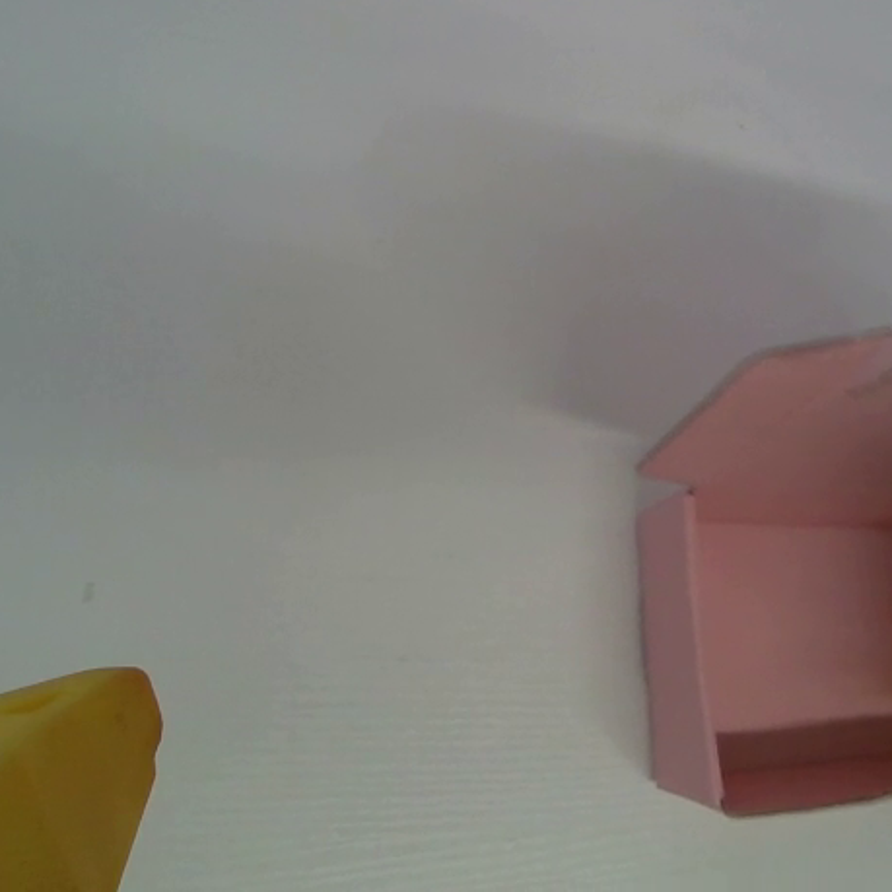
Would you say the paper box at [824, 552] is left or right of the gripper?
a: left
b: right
b

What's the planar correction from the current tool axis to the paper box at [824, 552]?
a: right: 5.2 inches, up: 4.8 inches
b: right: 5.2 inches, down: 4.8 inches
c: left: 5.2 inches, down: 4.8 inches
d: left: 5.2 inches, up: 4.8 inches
b

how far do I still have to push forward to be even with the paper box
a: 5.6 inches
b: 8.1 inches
b

